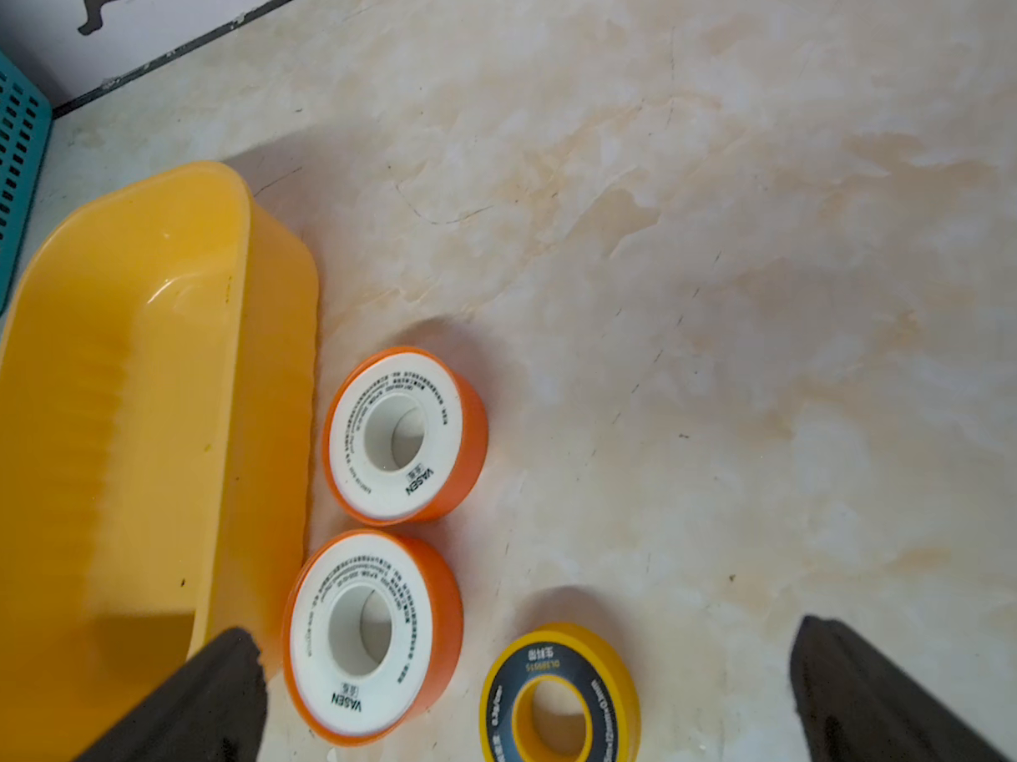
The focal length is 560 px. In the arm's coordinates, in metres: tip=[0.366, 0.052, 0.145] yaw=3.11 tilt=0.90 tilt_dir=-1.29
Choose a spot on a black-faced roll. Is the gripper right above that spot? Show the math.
Black-faced roll: at (560, 721)
Spot straight below the gripper: (662, 616)
Gap right in the picture ≈ -0.040 m
Gap up in the picture ≈ -0.034 m
Picture right, in the arm's axes = (cos(yaw), sin(yaw)) = (cos(3.11), sin(3.11)) = (-1.000, 0.032)
Picture up, in the arm's axes = (-sin(yaw), cos(yaw)) = (-0.032, -1.000)
Move = gap right × picture right + gap up × picture up = -0.040 × (-1.000, 0.032) + (-0.034) × (-0.032, -1.000) = (0.041, 0.033) m
Goal = tip + move = (0.366, 0.052) + (0.041, 0.033) = (0.407, 0.085) m
Length of the move = √(0.041² + 0.033²) = 0.053 m
Lined up (within 0.02 m)? 0.053 ≥ 0.02, so no
